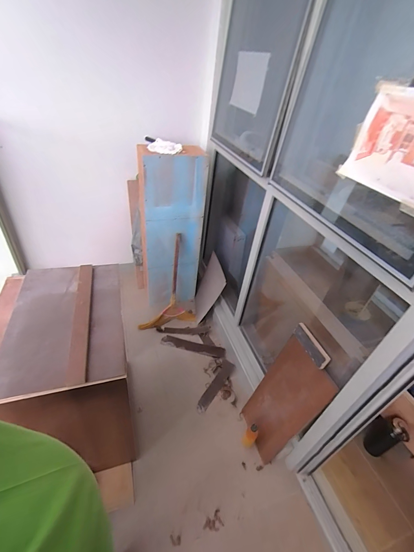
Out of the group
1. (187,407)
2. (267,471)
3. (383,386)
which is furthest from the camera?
(187,407)

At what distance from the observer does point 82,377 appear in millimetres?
772

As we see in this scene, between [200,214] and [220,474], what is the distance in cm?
133.7

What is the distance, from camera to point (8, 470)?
256 millimetres

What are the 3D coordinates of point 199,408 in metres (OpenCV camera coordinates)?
(-0.038, 0.694, 1.394)

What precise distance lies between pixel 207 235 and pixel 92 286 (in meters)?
1.100

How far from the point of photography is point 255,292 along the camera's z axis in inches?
74.79

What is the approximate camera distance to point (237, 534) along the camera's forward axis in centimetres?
102.9

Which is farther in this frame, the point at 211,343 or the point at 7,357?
the point at 211,343

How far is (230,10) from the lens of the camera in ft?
4.175

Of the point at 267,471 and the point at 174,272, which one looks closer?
the point at 267,471

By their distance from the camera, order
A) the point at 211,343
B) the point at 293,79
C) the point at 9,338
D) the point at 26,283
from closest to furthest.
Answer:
the point at 9,338, the point at 293,79, the point at 26,283, the point at 211,343

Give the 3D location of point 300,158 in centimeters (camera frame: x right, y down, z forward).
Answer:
(34.8, -43.6, 98.8)

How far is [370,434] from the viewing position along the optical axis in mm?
1255

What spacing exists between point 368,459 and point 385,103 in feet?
4.710

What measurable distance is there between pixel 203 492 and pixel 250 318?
105.1cm

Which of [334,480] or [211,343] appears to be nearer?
[334,480]

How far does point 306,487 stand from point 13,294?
56.44 inches

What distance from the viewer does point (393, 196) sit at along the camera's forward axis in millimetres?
612

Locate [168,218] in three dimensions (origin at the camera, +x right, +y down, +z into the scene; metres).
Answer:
(-0.230, -0.341, 1.577)

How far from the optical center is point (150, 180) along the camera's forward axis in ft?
4.668

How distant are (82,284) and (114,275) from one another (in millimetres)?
126

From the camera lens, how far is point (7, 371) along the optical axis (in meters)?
0.765
